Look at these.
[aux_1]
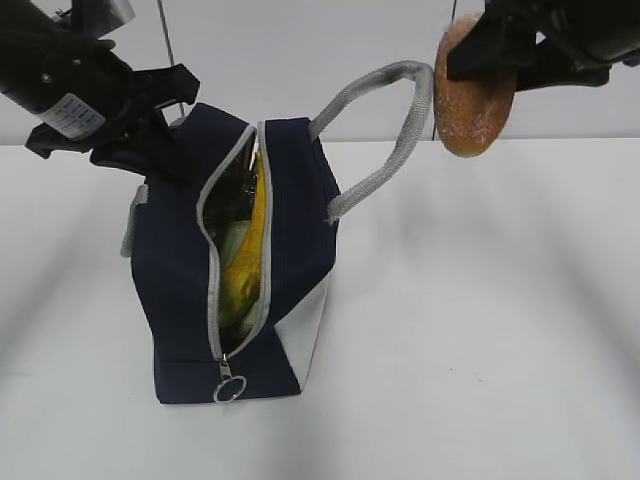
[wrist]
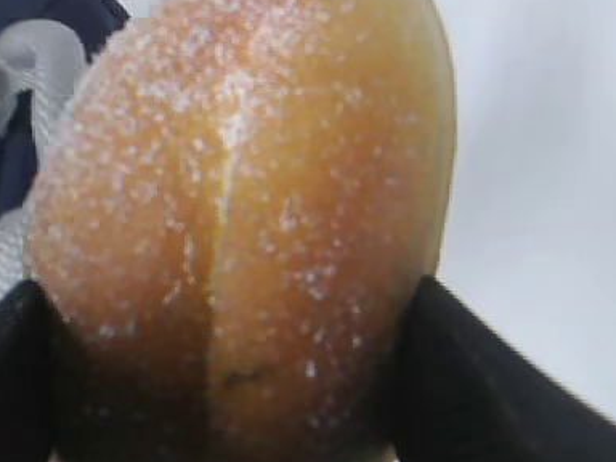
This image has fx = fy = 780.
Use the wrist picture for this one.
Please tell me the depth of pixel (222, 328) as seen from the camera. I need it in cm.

9.9 cm

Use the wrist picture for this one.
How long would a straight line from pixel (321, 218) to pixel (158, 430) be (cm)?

3.5 cm

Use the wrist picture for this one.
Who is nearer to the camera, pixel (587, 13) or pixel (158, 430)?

pixel (158, 430)

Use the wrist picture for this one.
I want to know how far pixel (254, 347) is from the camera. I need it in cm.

10.0 cm

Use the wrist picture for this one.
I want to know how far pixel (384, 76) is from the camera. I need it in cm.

10.8 cm

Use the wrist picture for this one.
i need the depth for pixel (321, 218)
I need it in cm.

10.2 cm

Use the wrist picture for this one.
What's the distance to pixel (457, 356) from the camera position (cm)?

9.6 cm

